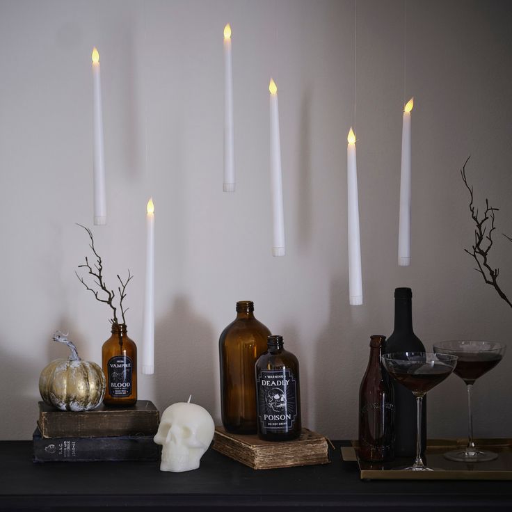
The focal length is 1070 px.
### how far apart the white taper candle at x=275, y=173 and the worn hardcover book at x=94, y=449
approximately 0.5 m

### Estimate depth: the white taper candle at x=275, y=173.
approximately 1.8 m

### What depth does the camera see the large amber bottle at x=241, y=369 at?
approximately 1.8 m

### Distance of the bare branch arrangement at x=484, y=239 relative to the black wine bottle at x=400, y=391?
approximately 0.4 m

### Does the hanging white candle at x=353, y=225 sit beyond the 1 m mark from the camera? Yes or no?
yes

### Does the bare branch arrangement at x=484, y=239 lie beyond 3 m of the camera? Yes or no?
no

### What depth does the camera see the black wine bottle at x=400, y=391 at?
approximately 1.8 m

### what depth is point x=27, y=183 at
approximately 2.0 m

